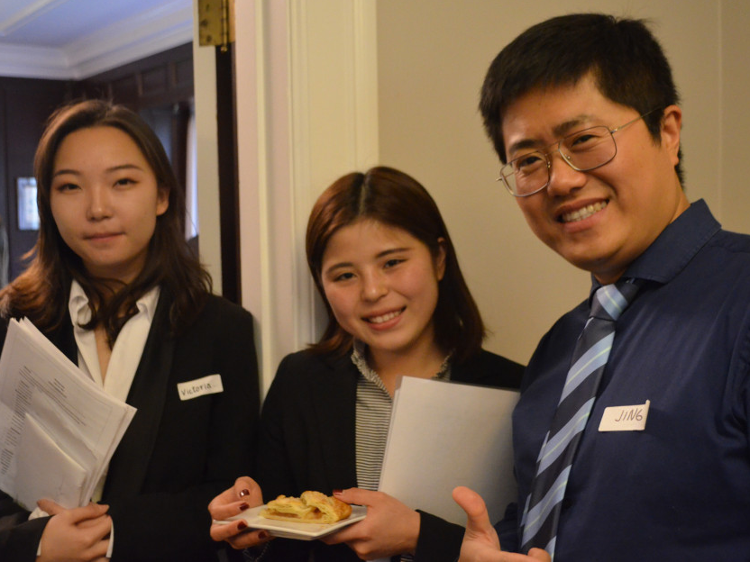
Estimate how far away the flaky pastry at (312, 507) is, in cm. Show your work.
Opposite edges: (265, 505), (352, 511)
Physical size ~ 14.8 cm
Apparent size = sqrt((352 - 265)**2 + (511 - 505)**2) = 87 px
Focal length ~ 810 px
Distance = focal length * physical size / apparent size = 810 * 14.8 / 87 = 137.8 cm
